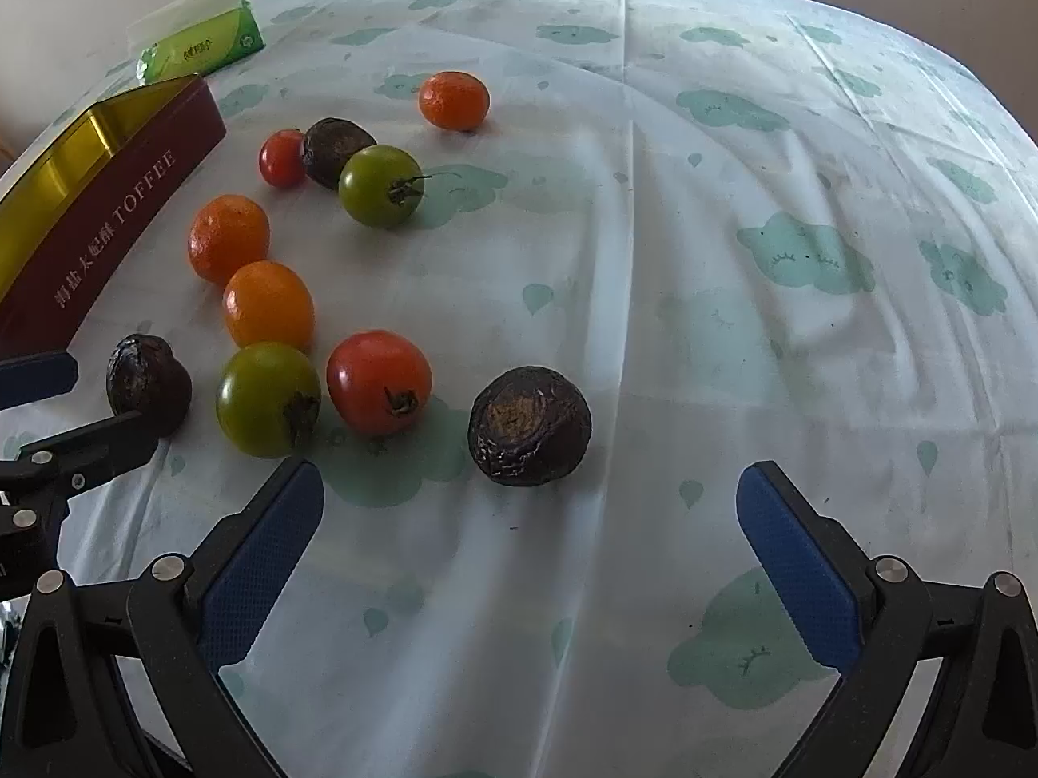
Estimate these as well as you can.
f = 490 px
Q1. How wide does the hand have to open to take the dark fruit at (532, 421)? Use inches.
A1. 1.4in

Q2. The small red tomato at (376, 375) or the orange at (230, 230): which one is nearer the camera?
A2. The small red tomato

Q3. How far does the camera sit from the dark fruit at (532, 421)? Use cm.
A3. 13.1cm

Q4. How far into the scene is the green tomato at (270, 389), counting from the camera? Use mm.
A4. 130mm

